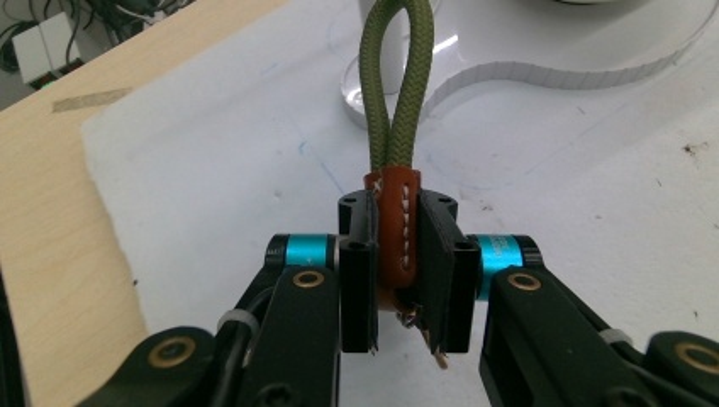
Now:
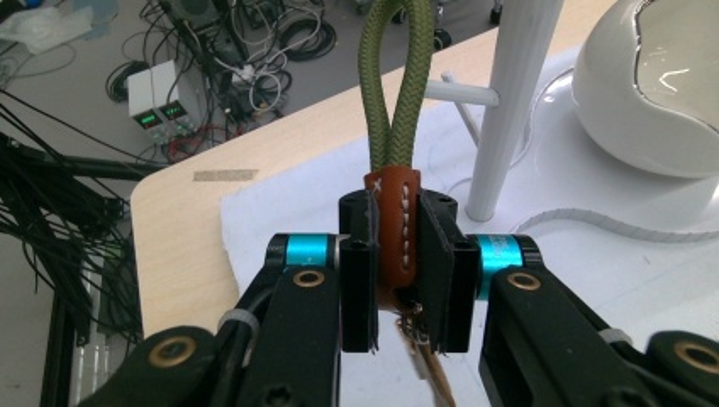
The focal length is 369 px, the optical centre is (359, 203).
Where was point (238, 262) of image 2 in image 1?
[109, 192]
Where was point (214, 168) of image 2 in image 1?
[78, 94]
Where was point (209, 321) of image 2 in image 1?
[88, 269]
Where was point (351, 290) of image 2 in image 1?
on the gripper
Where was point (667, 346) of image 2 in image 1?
on the gripper
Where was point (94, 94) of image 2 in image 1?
out of view
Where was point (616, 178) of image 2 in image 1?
[542, 22]
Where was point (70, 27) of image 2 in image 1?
out of view
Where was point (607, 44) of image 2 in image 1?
out of view
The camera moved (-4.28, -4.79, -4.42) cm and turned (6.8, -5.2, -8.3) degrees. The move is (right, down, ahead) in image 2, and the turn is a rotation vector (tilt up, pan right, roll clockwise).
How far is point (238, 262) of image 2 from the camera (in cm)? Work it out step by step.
In image 1: (109, 192)
Lens distortion: small
Without the rotation = (109, 192) rotated by (-6.8, 5.2, 8.3) degrees = (156, 203)
Parallax in x = 156 − 238 = -82 px
Pixels from centre = 156 − 359 = -203 px
Depth = (focal length × move right − pixels from centre × move ahead) / parallax = (369 × (-4.28) − (-203) × (-4.42)) / (-82) = (-1579.32 − 897.26) / (-82) = -2476.58 / (-82) = 30.2 cm
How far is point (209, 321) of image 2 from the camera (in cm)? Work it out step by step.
In image 1: (88, 269)
Lens distortion: small
Without the rotation = (88, 269) rotated by (-6.8, 5.2, 8.3) degrees = (122, 273)
Parallax in x = 122 − 209 = -87 px
Pixels from centre = 122 − 359 = -237 px
Depth = (focal length × move right − pixels from centre × move ahead) / parallax = (369 × (-4.28) − (-237) × (-4.42)) / (-87) = (-1579.32 − 1047.54) / (-87) = -2626.86 / (-87) = 30.2 cm
